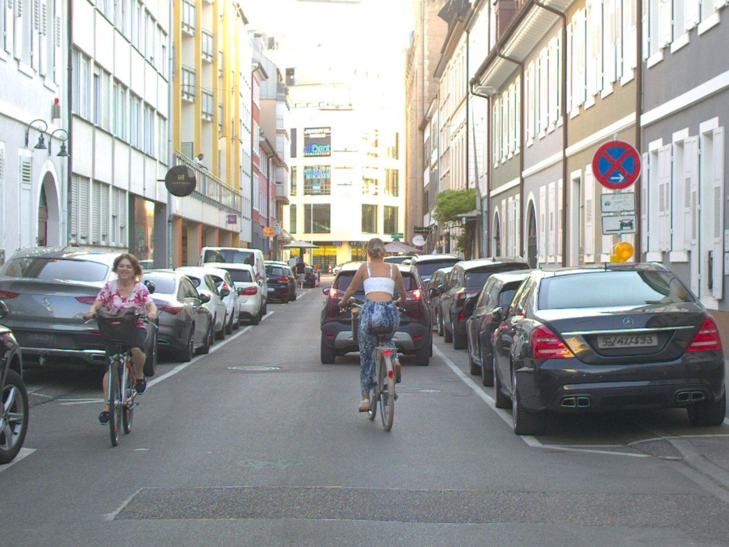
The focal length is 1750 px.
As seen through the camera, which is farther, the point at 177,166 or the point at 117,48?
the point at 177,166

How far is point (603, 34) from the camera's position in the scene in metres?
39.8

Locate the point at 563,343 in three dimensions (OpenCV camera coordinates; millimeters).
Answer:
(1690, 596, 14865)

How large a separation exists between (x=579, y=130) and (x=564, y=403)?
29.0m

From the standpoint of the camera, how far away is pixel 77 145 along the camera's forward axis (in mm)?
37352

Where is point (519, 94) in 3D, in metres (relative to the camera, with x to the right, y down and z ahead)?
(5.49, -6.28, 61.92)

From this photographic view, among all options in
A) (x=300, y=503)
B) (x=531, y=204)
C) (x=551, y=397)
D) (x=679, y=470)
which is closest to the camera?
(x=300, y=503)

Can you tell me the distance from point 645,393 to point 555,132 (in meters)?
35.4

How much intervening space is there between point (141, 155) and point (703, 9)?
23.1 meters

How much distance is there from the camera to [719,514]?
10927 millimetres

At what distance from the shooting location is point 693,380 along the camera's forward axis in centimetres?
1453

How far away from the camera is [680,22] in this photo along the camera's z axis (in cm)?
2954

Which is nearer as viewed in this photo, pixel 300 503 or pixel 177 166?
pixel 300 503

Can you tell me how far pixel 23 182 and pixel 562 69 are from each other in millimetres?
19738

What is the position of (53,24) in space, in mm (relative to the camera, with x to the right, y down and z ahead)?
(-6121, -4875, 34488)

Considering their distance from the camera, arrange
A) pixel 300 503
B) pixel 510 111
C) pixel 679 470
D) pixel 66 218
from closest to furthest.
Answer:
pixel 300 503 → pixel 679 470 → pixel 66 218 → pixel 510 111

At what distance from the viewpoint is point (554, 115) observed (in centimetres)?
4959

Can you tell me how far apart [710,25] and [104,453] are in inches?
614

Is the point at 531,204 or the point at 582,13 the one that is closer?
the point at 582,13

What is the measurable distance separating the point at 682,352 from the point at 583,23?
96.8ft

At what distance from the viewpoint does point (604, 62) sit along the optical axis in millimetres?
39771

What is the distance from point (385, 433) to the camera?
52.6ft

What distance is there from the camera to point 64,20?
36.5 metres
